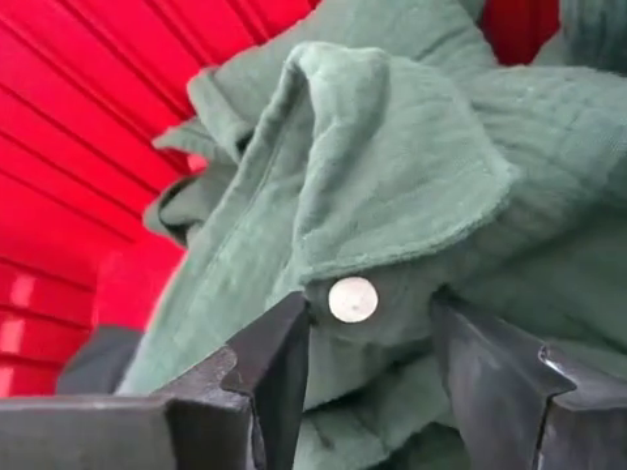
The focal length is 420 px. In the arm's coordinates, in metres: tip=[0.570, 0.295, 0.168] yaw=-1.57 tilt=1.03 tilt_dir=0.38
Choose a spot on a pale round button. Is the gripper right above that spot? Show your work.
Pale round button: pixel (354, 298)
Where the gripper would land: (369, 312)
Error right in the image ≈ 0.005 m (as if seen from straight overhead; perspective puts the point's pixel left of the landing spot)
Error up in the image ≈ -0.004 m
Image right, in the arm's axes = (cos(yaw), sin(yaw)) = (cos(-1.57), sin(-1.57)) = (0.001, -1.000)
Image up, in the arm's axes = (-sin(yaw), cos(yaw)) = (1.000, 0.001)
Move = error right * image right + error up * image up = 0.005 * (0.001, -1.000) + (-0.004) * (1.000, 0.001) = (-0.004, -0.005) m
New position = tip + move = (0.570, 0.295) + (-0.004, -0.005) = (0.566, 0.290) m
Distance to move = sqrt((-0.004)^2 + (-0.005)^2) = 0.006 m
Lined up (within 0.02 m)? 0.006 < 0.02, so yes
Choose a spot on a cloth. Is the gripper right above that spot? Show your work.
Cloth: pixel (530, 187)
Where the gripper would land: (369, 312)
Error right in the image ≈ 0.045 m
Error up in the image ≈ 0.011 m
Image right, in the arm's axes = (cos(yaw), sin(yaw)) = (cos(-1.57), sin(-1.57)) = (0.001, -1.000)
Image up, in the arm's axes = (-sin(yaw), cos(yaw)) = (1.000, 0.001)
Move = error right * image right + error up * image up = 0.045 * (0.001, -1.000) + 0.011 * (1.000, 0.001) = (0.011, -0.045) m
New position = tip + move = (0.570, 0.295) + (0.011, -0.045) = (0.581, 0.250) m
Distance to move = sqrt(0.011^2 + (-0.045)^2) = 0.046 m
Lined up (within 0.02 m)? 0.046 >= 0.02, so no
